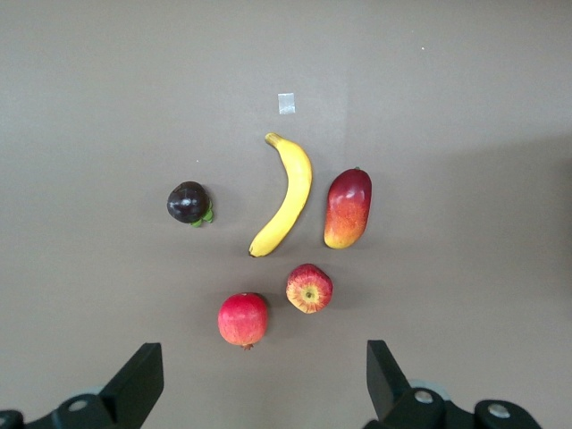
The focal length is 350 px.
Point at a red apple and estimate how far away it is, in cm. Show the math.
Location: (310, 286)
Edge pixels: (292, 271), (325, 305)
Apparent size = sqrt((325 - 292)^2 + (305 - 271)^2) = 47 px
Real size: about 7.0 cm
Distance = focal length * real size / apparent size = 350 * 7.0 / 47 = 52.1 cm
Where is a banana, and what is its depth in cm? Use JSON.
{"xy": [295, 158], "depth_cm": 50.4}
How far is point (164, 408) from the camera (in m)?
0.603
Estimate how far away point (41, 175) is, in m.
0.547
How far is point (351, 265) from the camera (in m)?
0.557
